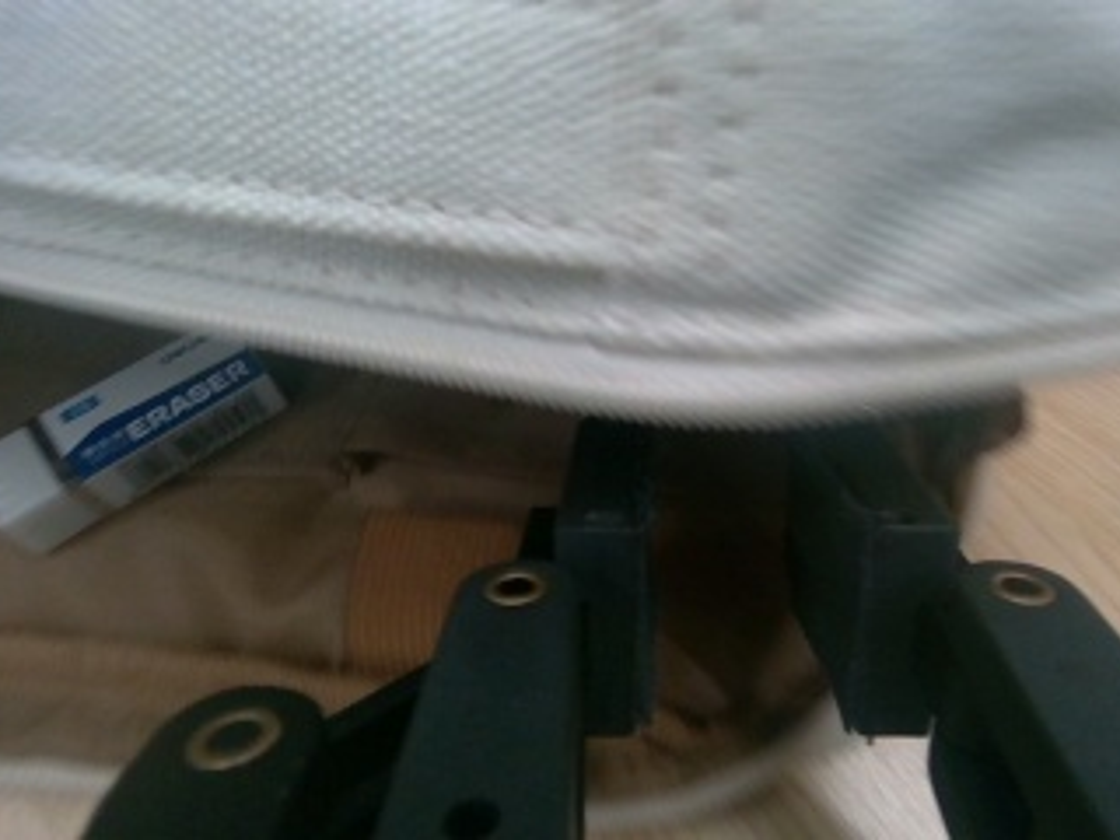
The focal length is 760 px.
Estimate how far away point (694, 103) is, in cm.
5.7
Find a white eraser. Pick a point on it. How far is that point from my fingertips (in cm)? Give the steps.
Where the fingertips would meet: pixel (713, 463), depth: about 11.2 cm
White eraser: pixel (120, 435), depth: about 12.1 cm
Forward = object depth - fingertip depth = 12.1 - 11.2 = 0.9 cm
Right of the fingertips: about -9.4 cm
Down from the fingertips: about -0.4 cm
Straight-line distance = sqrt(forward^2 + right^2 + down^2) = sqrt(0.9^2 + (-9.4)^2 + (-0.4)^2) = 9.5 cm
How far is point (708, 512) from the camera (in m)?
0.110
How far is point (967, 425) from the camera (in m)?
0.134
